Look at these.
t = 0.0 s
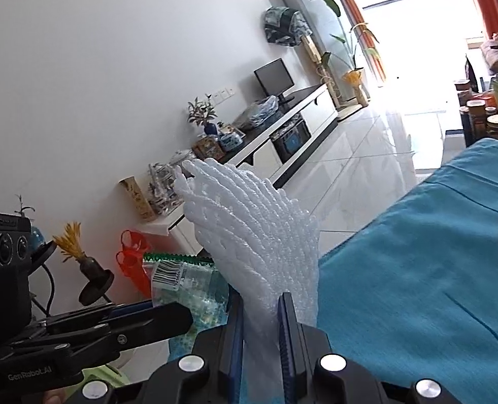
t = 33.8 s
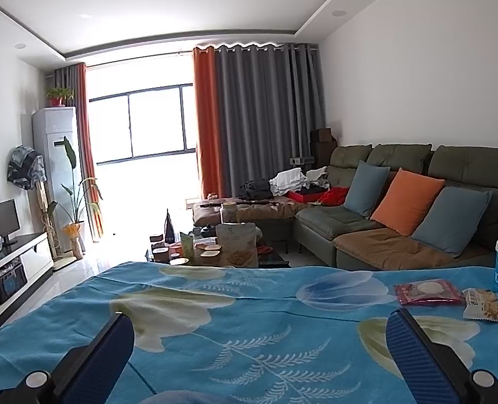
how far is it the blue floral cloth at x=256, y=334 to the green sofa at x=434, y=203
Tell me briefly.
I'd say 1.55 m.
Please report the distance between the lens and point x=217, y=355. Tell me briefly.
It's about 0.26 m away.
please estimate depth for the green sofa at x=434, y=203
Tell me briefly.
Estimated at 1.47 m.
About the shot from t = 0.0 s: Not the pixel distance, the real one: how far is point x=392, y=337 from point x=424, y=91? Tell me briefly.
They're about 3.15 m apart.
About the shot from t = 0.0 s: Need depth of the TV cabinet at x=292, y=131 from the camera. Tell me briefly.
Around 2.23 m.
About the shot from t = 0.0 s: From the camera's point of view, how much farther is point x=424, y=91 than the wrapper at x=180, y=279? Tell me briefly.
Around 2.41 m deeper.
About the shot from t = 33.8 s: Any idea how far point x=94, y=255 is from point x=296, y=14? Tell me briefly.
They're about 3.37 m apart.
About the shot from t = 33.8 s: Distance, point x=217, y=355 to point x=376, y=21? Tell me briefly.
3.07 m
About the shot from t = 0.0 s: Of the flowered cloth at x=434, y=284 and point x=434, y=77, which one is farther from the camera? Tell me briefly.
Point x=434, y=77, by depth.
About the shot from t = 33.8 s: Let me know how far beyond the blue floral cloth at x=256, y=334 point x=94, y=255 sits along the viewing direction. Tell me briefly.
Roughly 2.73 m.
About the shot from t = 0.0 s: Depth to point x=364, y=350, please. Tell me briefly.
0.17 m or so.
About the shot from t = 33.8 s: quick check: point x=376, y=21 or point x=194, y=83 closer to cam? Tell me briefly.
Point x=376, y=21 is the nearer one.
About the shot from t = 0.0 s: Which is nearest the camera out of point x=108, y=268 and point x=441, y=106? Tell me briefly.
Point x=108, y=268 is closer to the camera.
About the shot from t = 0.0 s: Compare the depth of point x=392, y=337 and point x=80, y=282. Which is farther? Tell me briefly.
Point x=80, y=282 is the farther one.
